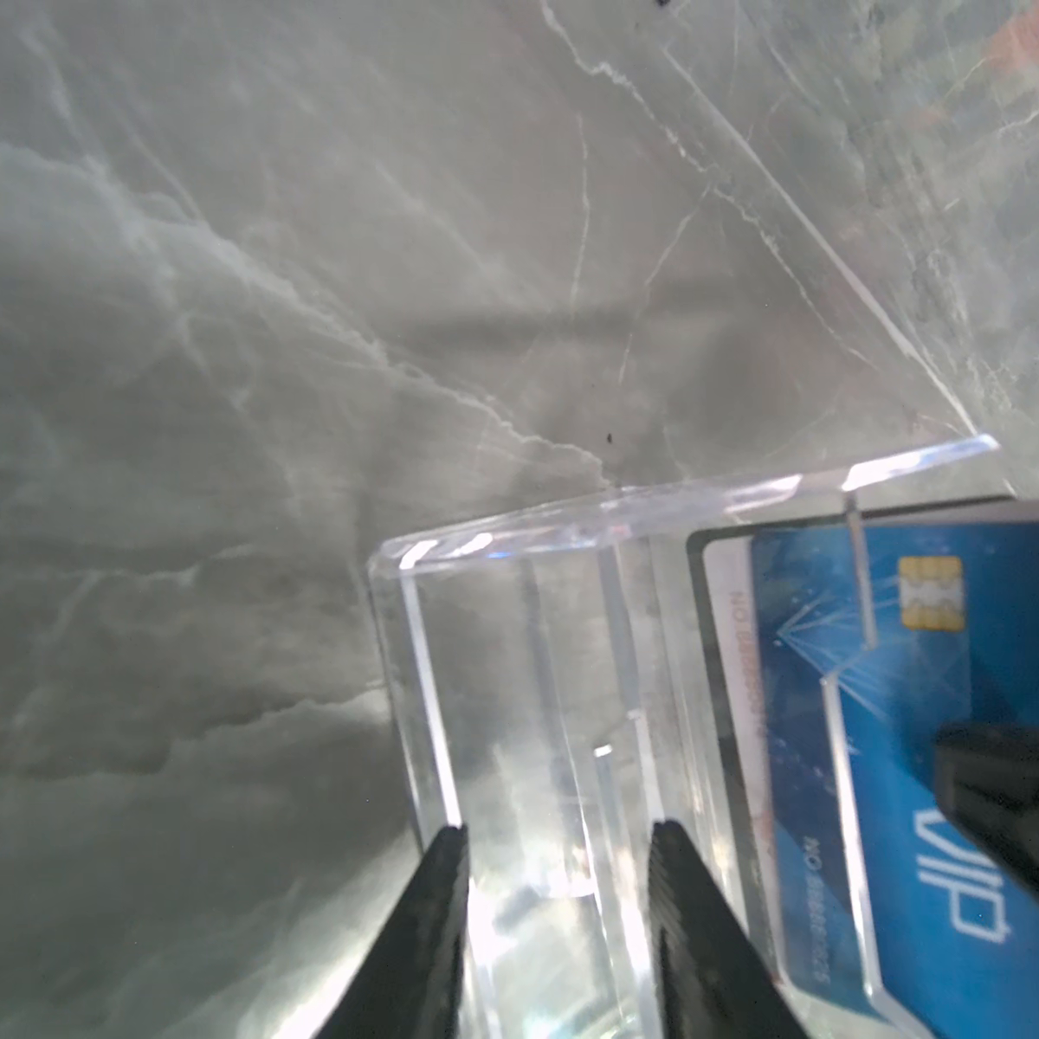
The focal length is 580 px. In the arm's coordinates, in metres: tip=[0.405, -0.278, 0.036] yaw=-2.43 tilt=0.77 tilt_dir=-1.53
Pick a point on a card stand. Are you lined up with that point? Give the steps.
Card stand: at (528, 720)
Spot straight below the gripper: (492, 806)
Offset right in the picture ≈ 0.008 m
Offset up in the picture ≈ 0.015 m
Picture right, in the arm's axes = (cos(yaw), sin(yaw)) = (cos(-2.43), sin(-2.43)) = (-0.757, -0.653)
Picture up, in the arm's axes = (-sin(yaw), cos(yaw)) = (0.653, -0.757)
Move = offset right × picture right + offset up × picture up = 0.008 × (-0.757, -0.653) + 0.015 × (0.653, -0.757) = (0.004, -0.017) m
New position = tip + move = (0.405, -0.278) + (0.004, -0.017) = (0.409, -0.295) m
Distance to move = √(0.004² + (-0.017)²) = 0.017 m
Lined up (within 0.02 m)? 0.017 < 0.02, so yes
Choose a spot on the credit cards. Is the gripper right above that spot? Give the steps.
Credit cards: at (1026, 577)
Spot straight below the gripper: (492, 806)
Offset right in the picture ≈ 0.047 m
Offset up in the picture ≈ 0.042 m
Picture right, in the arm's axes = (cos(yaw), sin(yaw)) = (cos(-2.43), sin(-2.43)) = (-0.757, -0.653)
Picture up, in the arm's axes = (-sin(yaw), cos(yaw)) = (0.653, -0.757)
Move = offset right × picture right + offset up × picture up = 0.047 × (-0.757, -0.653) + 0.042 × (0.653, -0.757) = (-0.008, -0.062) m
New position = tip + move = (0.405, -0.278) + (-0.008, -0.062) = (0.397, -0.340) m
Distance to move = √((-0.008)² + (-0.062)²) = 0.063 m
Lined up (within 0.02 m)? 0.063 ≥ 0.02, so no
